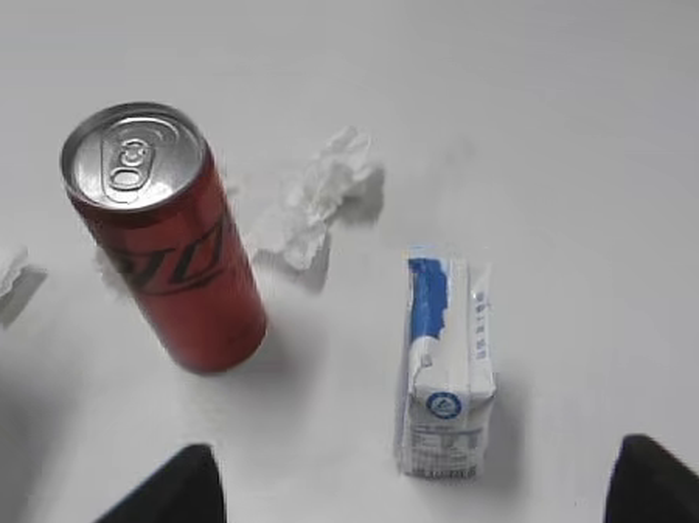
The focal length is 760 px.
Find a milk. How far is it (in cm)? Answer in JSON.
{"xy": [449, 362], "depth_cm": 28.7}
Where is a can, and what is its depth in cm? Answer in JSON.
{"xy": [166, 233], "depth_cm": 28.7}
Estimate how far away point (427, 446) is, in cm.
32.2
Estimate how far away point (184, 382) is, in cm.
38.8
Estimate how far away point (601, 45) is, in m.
0.51
